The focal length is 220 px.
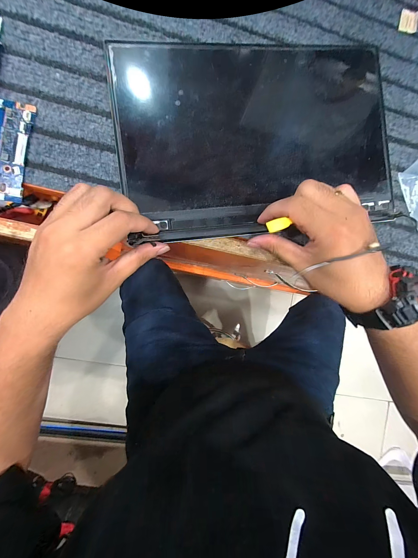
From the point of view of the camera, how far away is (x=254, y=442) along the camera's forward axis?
0.817 feet

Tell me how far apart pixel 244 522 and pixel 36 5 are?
1.732ft

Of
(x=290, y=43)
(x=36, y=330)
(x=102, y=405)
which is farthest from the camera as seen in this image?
(x=102, y=405)

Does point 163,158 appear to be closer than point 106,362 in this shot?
Yes

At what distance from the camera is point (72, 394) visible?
2.974ft

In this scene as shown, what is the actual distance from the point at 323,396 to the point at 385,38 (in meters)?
0.595

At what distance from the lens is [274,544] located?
0.566 feet

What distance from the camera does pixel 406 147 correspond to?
282 mm

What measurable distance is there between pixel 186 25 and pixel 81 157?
0.623ft

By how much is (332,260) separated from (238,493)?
0.759 feet

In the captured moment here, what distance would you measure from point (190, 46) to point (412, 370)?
0.418 metres

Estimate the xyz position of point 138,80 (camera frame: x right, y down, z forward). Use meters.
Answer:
(-0.074, -0.208, 0.232)

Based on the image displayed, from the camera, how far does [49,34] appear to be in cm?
22.7

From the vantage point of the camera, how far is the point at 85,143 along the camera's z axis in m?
0.232

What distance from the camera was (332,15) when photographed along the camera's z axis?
0.885 feet

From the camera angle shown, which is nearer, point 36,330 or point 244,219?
point 36,330

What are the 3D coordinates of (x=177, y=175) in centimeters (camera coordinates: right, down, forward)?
(-3.4, -11.2, 24.0)

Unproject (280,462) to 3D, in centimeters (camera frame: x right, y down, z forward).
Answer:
(7.3, 18.7, 22.5)

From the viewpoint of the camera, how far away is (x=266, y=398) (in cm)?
31.6

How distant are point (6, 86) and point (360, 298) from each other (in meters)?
0.402

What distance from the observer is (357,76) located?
0.875 feet

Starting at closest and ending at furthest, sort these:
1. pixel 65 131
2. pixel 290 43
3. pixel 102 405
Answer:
pixel 65 131
pixel 290 43
pixel 102 405

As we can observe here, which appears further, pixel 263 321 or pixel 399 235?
pixel 263 321
